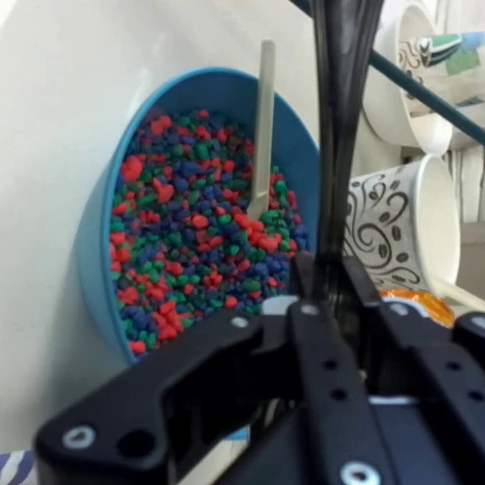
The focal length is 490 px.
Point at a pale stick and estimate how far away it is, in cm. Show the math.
Pixel: (263, 128)
Edge pixels: (256, 219), (272, 40)
Span in the image = sqrt((272 - 256)^2 + (219 - 40)^2) = 180 px
Actual span: about 9.4 cm
Depth = focal length * actual span / span in the image = 490 * 9.4 / 180 = 25.6 cm
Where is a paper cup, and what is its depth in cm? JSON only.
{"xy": [393, 223], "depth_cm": 27.8}
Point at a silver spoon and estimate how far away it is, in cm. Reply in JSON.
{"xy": [344, 88], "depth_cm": 15.0}
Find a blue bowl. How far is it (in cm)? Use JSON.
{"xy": [98, 252], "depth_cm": 18.1}
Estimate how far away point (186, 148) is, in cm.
24.6
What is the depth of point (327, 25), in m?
0.15
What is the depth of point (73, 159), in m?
0.24
